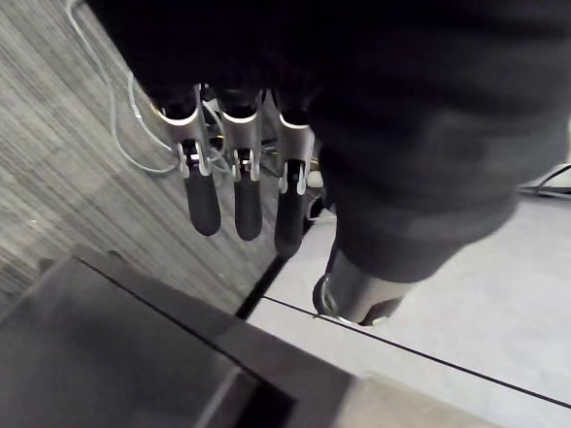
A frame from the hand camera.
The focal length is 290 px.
Along the viewing direction, how far away is the surface at x=127, y=247 in mm? Answer: 604
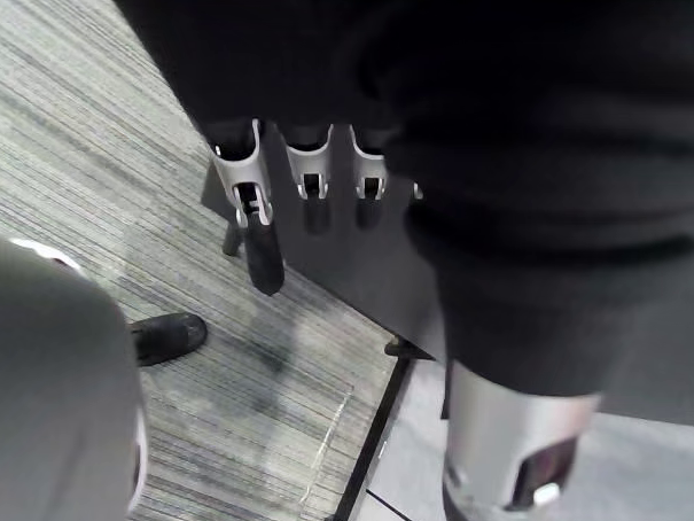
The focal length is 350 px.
Along the viewing direction, how far away is the surface at x=233, y=405 in mm? Answer: 576
